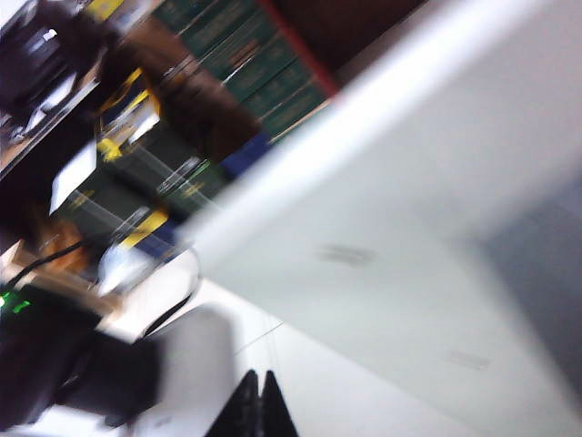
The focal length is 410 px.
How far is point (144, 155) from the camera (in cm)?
95.4
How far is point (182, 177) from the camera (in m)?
1.00
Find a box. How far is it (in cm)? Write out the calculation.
Pixel: (255, 32)
Edge pixels: (211, 72), (269, 20)
Size in pixels = √((269 - 211)² + (72 - 20)²) = 78 px
True size ≈ 14.8 cm
Distance from the camera = focal length · true size / size in pixels = 410 · 14.8 / 78 = 77.8 cm
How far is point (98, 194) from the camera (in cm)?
97.5
